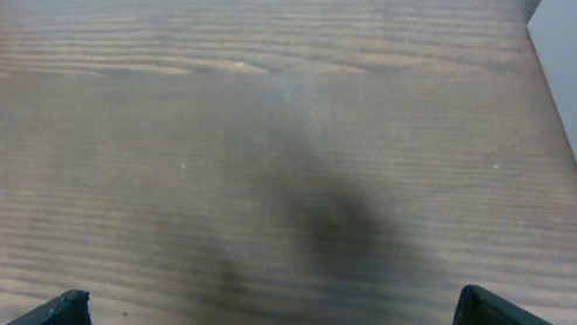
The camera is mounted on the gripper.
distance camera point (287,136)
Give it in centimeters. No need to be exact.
26 centimeters
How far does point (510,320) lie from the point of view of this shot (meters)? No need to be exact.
0.08 meters
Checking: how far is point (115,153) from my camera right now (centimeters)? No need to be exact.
26 centimeters
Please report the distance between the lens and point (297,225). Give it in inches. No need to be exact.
9 inches
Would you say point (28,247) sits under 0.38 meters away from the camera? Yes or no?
Yes
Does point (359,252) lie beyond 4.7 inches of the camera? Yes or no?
Yes
